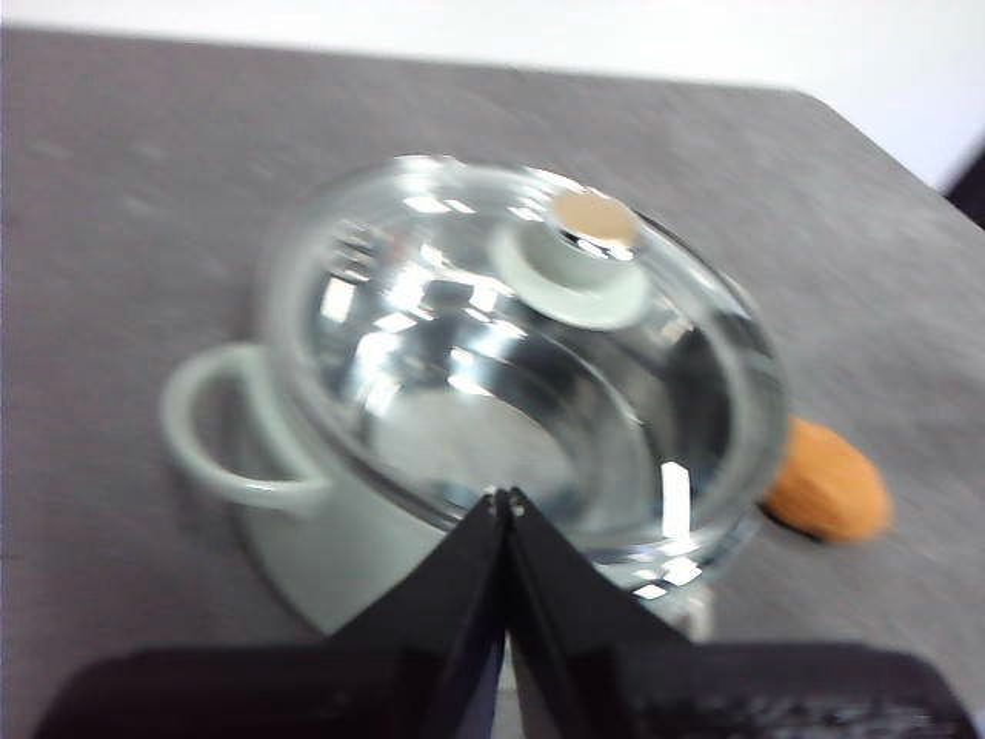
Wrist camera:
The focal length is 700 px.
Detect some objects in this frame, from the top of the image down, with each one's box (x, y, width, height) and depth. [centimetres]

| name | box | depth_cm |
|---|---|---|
| glass pot lid | [260, 157, 526, 405] | 31.9 |
| orange object | [765, 417, 128, 125] | 43.7 |

